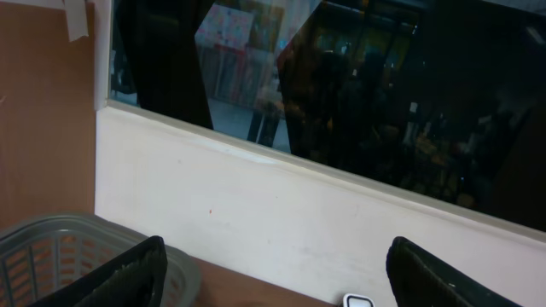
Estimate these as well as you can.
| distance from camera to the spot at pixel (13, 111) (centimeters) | 49.9 |
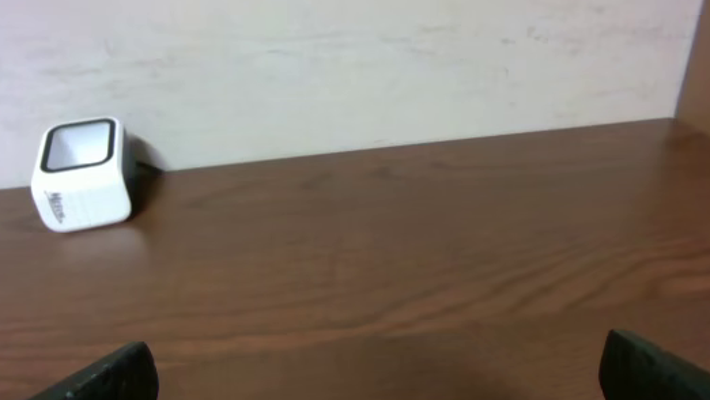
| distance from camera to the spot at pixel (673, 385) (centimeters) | 7.0 |
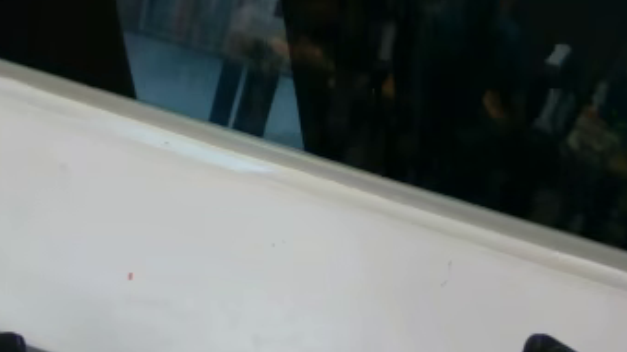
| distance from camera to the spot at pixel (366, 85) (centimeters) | 66.8 |
